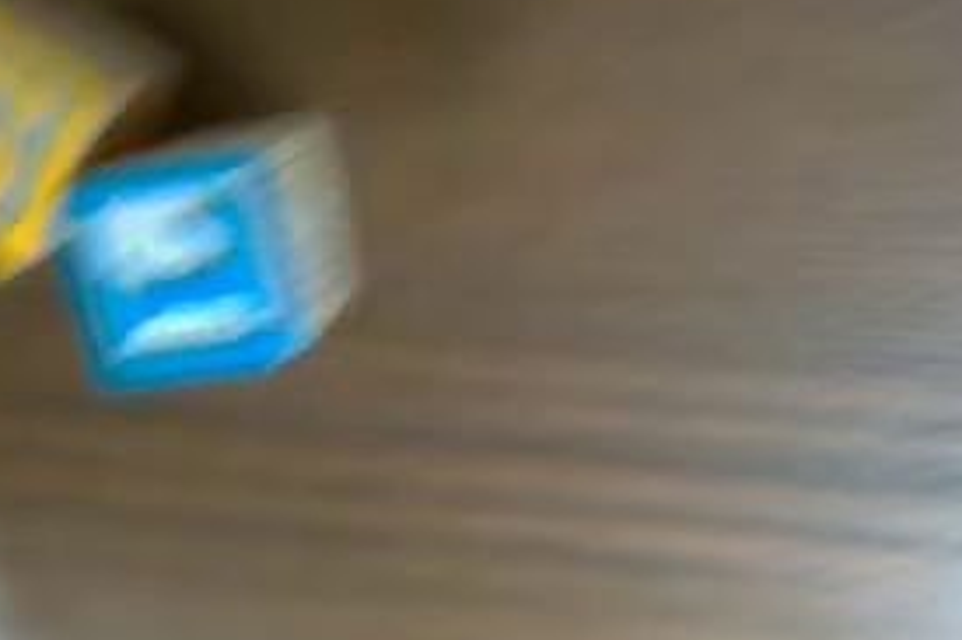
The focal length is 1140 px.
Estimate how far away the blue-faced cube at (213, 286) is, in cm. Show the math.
True size ≈ 3.3 cm
Opposite edges: (189, 141), (228, 376)
Size in pixels = √((228 - 189)² + (376 - 141)²) = 238 px
Distance from the camera = focal length × true size / size in pixels = 1140 × 3.3 / 238 = 15.8 cm
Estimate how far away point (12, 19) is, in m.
0.155
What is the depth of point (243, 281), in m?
0.157
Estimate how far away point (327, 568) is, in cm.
20.6
